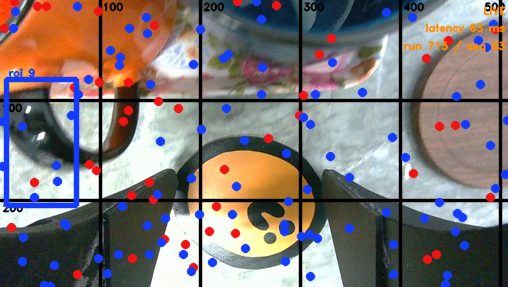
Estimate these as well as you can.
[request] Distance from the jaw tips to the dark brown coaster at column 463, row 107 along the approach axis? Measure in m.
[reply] 0.025m.
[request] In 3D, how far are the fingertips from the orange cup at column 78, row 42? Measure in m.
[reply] 0.100m.
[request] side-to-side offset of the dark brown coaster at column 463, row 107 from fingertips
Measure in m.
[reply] 0.119m to the right.
